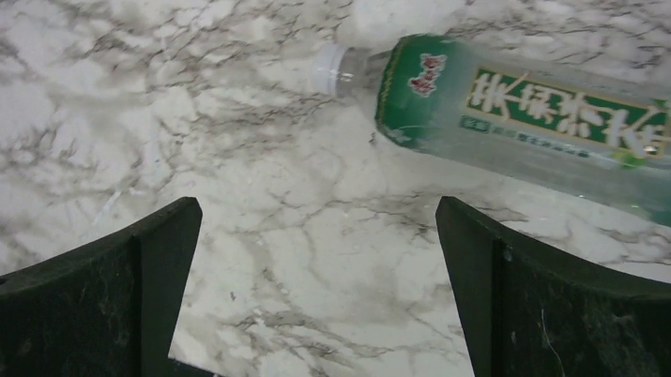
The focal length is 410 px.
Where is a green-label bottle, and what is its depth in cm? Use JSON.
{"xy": [543, 120], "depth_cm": 18.5}
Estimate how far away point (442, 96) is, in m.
0.19
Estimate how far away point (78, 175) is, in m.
0.39
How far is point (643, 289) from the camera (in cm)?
6.4
